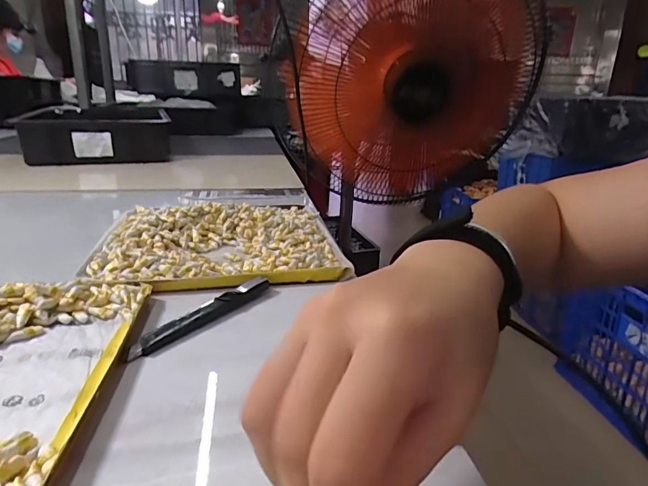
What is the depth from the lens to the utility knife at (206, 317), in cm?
32.4
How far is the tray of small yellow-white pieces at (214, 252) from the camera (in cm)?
46.9
